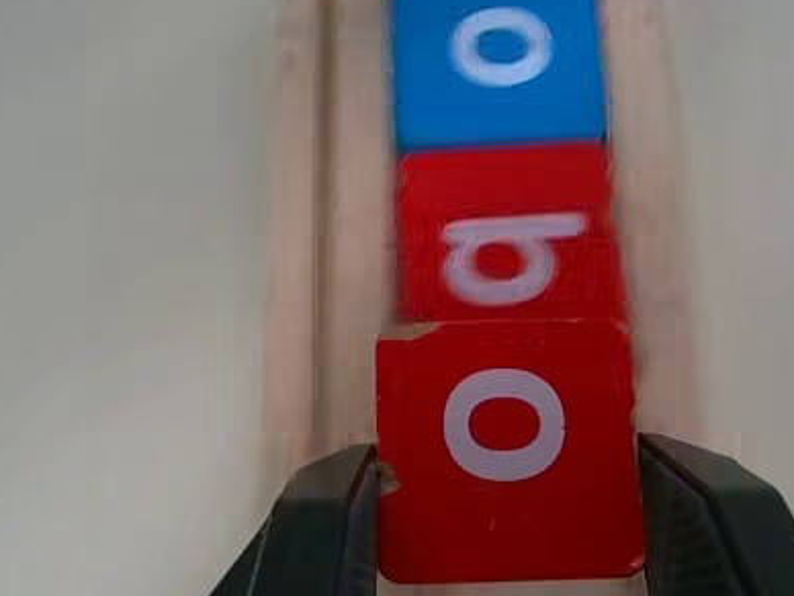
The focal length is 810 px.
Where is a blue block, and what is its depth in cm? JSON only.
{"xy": [494, 39], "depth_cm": 11.1}
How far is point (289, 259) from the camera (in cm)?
11.7
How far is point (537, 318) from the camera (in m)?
0.100
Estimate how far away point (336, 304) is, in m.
0.115
